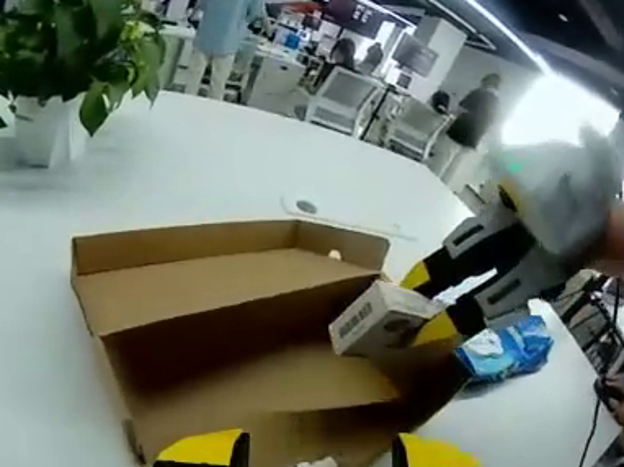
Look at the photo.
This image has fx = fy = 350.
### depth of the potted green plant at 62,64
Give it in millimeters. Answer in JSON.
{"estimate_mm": 320}

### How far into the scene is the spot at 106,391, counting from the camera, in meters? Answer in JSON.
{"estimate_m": 0.230}

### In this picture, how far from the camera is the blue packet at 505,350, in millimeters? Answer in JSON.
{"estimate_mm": 428}

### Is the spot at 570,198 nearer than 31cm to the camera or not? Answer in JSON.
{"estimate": true}

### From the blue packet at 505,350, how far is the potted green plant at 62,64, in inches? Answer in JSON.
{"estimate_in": 28.9}

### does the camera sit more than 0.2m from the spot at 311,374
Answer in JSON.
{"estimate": true}

